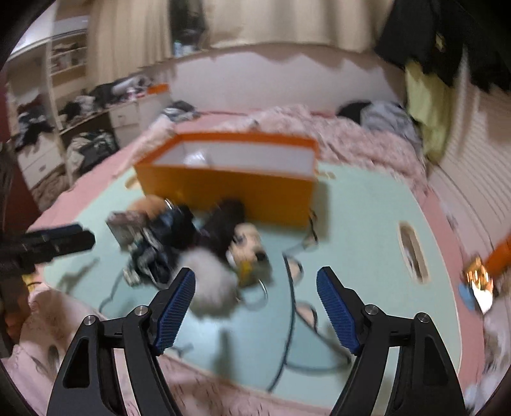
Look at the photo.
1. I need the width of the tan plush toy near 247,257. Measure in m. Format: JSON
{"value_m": 0.034}
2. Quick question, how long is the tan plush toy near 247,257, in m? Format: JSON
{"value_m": 0.056}
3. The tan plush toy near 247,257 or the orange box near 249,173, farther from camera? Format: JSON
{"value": "orange box"}
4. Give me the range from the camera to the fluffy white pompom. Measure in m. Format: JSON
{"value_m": 0.148}
